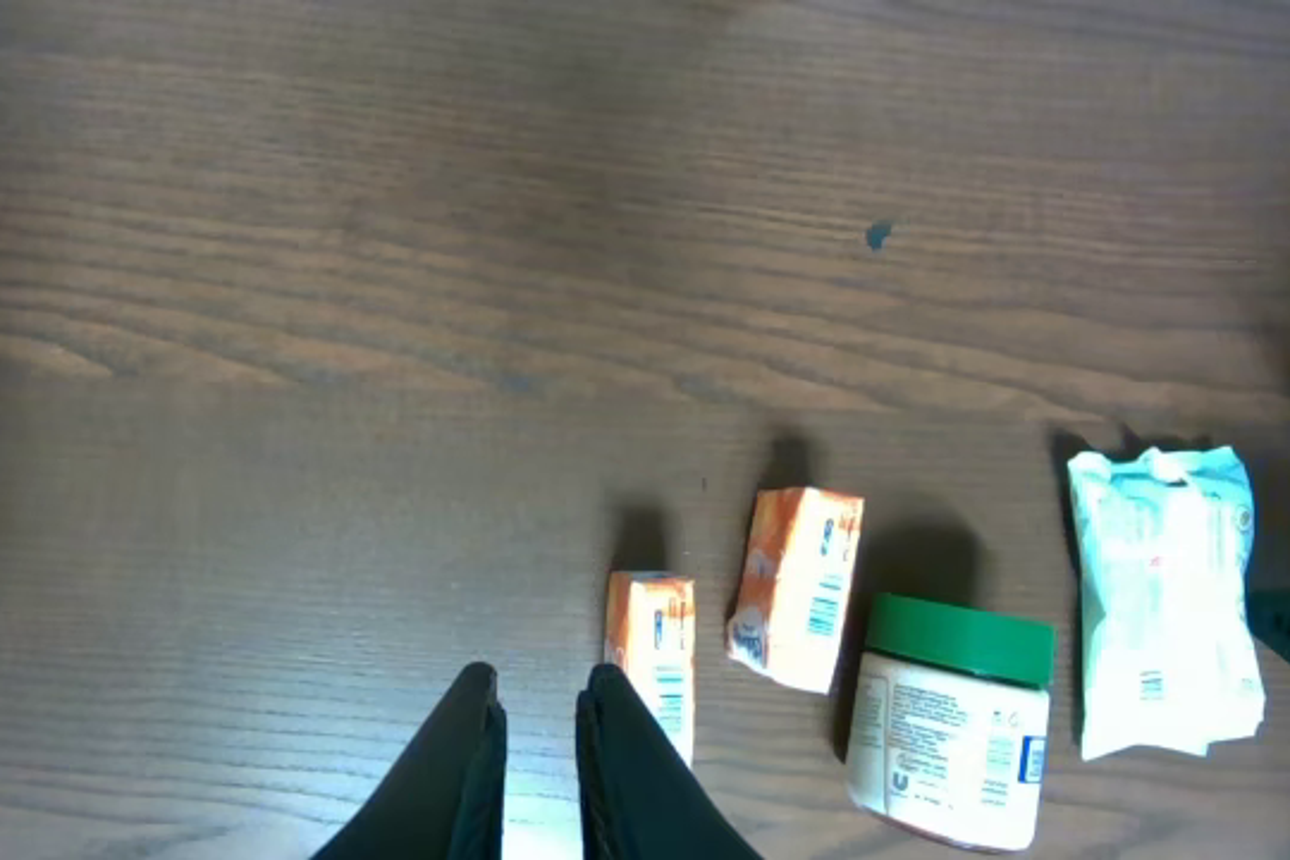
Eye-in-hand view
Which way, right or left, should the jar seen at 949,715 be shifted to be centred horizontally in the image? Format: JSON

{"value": "left"}

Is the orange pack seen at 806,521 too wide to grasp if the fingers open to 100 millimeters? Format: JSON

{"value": false}

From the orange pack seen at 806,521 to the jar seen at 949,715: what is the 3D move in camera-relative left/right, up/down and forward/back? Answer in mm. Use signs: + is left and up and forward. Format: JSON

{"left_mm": -48, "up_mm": -69, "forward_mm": -14}

